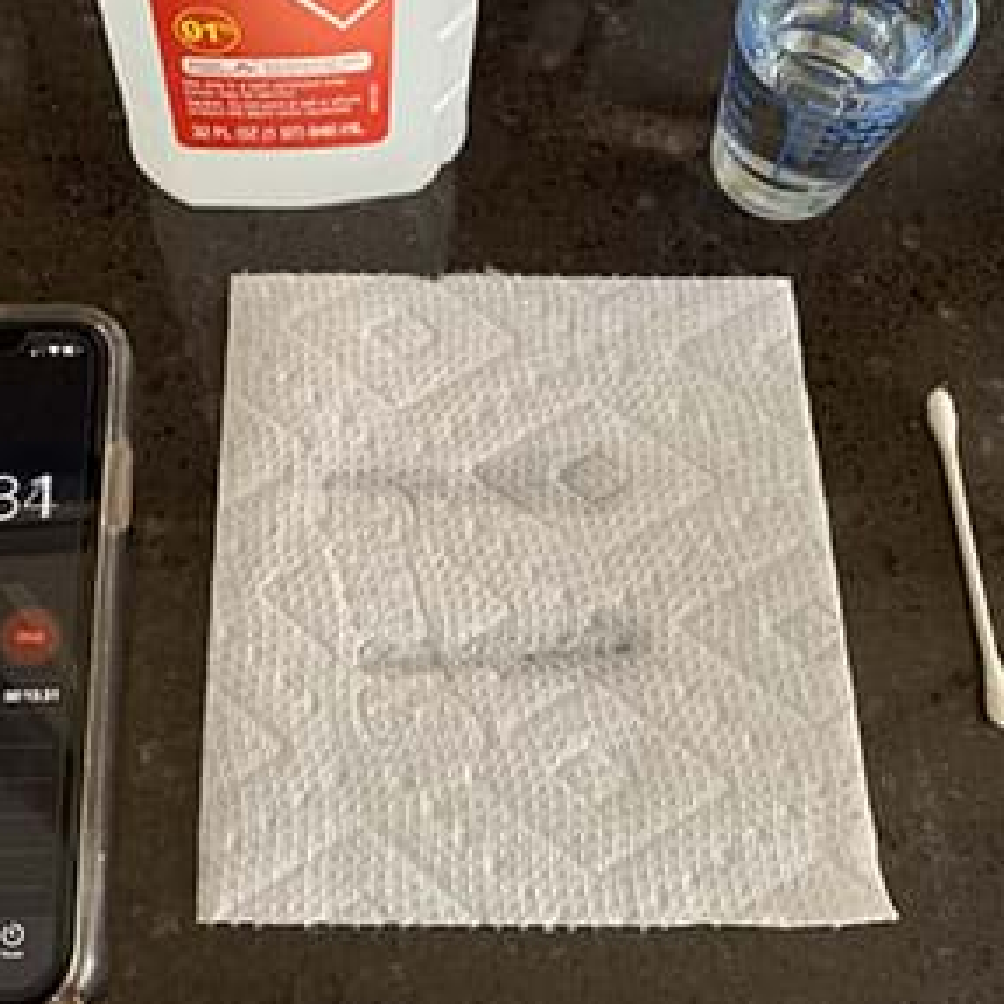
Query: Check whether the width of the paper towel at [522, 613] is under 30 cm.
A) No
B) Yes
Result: B
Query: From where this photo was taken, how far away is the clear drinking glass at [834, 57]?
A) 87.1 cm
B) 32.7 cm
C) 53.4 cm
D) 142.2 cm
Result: C
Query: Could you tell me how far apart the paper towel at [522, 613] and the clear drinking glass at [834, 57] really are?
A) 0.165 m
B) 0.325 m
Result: A
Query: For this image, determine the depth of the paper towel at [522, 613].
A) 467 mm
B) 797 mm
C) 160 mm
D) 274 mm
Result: A
